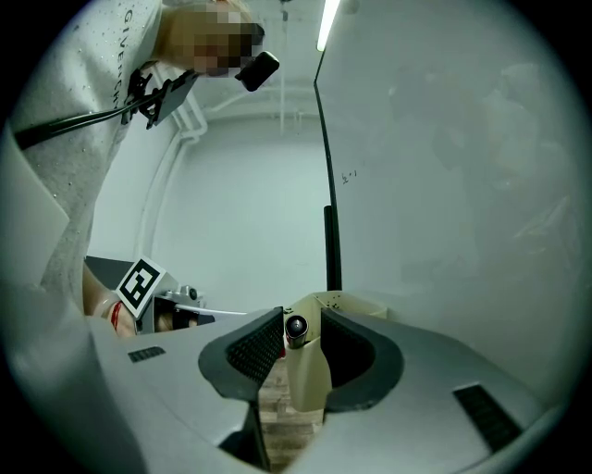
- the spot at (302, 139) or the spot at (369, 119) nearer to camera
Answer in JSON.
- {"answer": "spot at (369, 119)"}
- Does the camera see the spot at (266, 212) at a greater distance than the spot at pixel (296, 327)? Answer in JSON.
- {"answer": true}
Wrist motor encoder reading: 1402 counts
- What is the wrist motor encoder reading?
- The wrist motor encoder reads 1402 counts.
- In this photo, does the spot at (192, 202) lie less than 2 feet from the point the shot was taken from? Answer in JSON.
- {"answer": false}
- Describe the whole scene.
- A fisheye view looks out over a grey gripper with dark padded jaws, with a cream-coloured object between them. A person in a light top leans in from the left, near a black-and-white patterned tag. Behind are pale walls with white pipes, a large glossy white panel on the right and a bright light overhead.
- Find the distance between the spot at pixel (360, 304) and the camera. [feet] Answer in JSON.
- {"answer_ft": 0.5}
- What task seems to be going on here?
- A person seems to be using a hand-held gripper to grasp or handle a cream-coloured object.
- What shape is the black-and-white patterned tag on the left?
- Square
